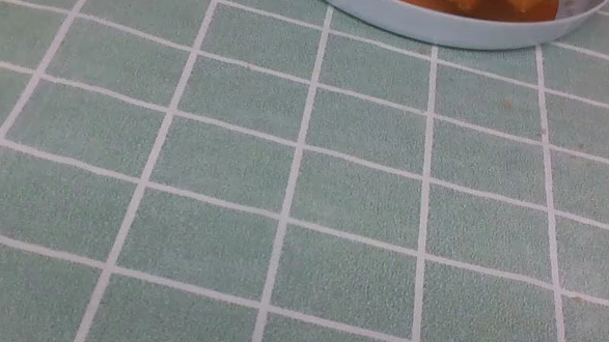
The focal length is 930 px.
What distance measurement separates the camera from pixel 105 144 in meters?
0.33

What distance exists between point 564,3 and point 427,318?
0.21 m

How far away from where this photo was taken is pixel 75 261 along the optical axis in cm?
28.5

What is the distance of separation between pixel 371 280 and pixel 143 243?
76mm

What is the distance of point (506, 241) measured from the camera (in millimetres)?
339

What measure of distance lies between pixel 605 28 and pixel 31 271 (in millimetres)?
306

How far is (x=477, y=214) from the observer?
1.136 ft

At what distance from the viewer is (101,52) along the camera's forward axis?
362 mm

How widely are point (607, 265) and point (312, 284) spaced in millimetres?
115

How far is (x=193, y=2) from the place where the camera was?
1.307ft

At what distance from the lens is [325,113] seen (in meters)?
0.37

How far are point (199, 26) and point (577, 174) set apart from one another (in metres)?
0.16

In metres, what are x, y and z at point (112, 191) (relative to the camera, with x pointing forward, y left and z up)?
(0.312, 0.064, -0.007)

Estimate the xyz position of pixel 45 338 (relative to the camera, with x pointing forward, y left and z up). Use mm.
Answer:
(261, 73, -47)

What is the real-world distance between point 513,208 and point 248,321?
122 millimetres

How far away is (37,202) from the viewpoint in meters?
0.30

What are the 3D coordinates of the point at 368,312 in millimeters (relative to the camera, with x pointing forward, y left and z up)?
(298, -21, -46)

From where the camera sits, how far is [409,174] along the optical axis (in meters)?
0.35

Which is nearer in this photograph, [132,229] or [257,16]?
[132,229]

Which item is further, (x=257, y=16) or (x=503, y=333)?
(x=257, y=16)
